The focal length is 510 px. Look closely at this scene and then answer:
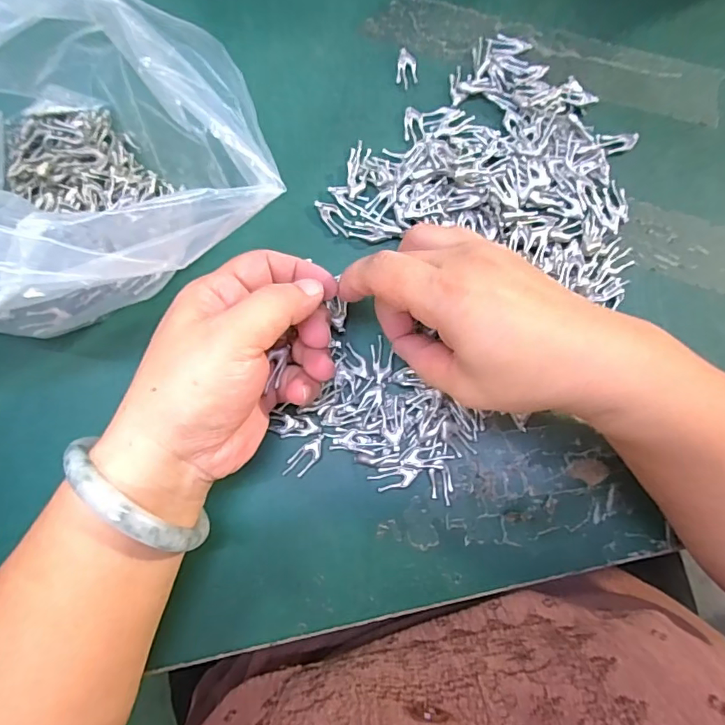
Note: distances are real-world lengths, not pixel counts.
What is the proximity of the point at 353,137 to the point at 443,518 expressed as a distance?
0.764 feet

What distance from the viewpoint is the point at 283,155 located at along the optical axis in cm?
31.0

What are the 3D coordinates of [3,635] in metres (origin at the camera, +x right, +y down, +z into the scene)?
(-0.135, 0.103, 0.191)

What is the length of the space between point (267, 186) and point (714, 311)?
0.860 feet

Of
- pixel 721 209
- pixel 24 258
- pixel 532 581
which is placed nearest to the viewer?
pixel 24 258

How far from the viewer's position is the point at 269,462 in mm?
272

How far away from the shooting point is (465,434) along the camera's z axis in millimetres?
275

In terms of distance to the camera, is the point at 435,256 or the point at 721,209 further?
the point at 721,209

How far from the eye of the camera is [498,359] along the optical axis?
0.684 ft

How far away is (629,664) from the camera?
0.584 ft

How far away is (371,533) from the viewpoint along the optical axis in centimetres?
26.6

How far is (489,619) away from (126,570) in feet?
0.544

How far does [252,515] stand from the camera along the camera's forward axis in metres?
0.267

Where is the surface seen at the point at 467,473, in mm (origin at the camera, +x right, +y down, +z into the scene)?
(57, 60, 274)

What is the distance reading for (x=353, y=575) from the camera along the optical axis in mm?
261

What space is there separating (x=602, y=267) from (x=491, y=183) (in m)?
0.081

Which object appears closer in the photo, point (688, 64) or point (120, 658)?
point (120, 658)

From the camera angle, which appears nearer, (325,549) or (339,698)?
(339,698)

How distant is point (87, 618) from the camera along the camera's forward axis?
196 mm

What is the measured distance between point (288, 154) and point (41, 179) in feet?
0.465

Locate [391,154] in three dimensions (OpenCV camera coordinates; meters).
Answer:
(0.018, -0.128, 0.312)

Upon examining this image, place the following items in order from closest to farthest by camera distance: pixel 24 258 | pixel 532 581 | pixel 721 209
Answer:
1. pixel 24 258
2. pixel 532 581
3. pixel 721 209

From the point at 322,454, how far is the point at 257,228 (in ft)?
0.449
